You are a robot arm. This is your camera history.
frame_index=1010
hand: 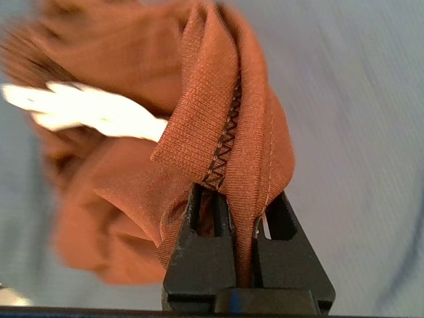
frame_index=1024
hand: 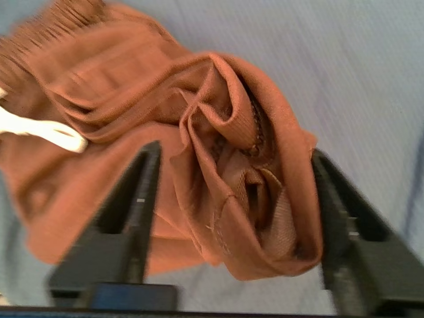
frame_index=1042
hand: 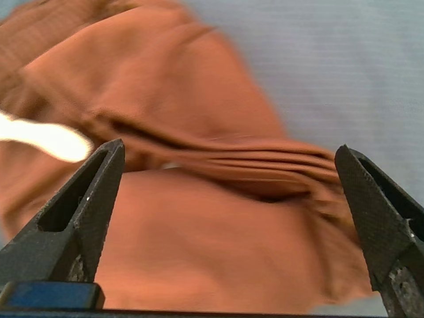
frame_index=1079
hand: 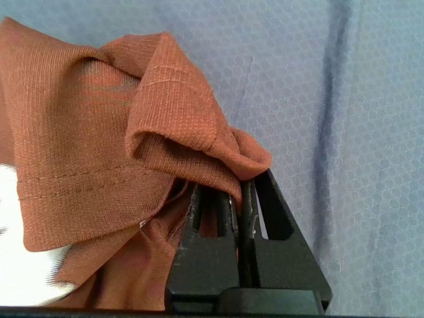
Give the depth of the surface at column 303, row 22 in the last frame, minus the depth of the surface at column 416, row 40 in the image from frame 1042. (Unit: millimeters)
-51 mm
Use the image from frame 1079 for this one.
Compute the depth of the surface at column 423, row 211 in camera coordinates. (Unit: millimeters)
About 200 mm
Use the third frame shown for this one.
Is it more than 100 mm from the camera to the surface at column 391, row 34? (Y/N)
Y
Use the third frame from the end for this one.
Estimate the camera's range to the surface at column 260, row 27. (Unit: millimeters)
About 345 mm
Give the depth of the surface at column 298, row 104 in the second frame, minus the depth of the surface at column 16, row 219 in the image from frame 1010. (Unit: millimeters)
64 mm
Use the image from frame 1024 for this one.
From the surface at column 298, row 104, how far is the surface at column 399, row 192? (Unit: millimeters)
About 144 mm
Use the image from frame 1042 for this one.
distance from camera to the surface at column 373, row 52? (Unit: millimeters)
About 263 mm
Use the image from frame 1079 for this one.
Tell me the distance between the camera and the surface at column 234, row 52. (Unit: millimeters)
About 202 mm
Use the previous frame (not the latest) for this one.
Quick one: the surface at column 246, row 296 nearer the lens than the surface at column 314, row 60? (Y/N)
Y
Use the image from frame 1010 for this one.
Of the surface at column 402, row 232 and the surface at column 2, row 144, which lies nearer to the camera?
The surface at column 2, row 144
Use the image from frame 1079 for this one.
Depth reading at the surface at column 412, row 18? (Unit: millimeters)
About 239 mm
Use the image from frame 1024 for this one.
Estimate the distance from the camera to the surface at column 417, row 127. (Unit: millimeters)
About 325 mm
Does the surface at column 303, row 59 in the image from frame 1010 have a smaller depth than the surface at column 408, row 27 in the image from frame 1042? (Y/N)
N
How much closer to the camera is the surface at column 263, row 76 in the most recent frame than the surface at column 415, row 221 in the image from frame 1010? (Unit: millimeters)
109 mm
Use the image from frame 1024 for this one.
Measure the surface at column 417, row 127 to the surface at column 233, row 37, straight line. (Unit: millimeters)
About 237 mm
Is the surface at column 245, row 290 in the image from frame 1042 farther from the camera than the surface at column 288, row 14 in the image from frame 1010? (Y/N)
N
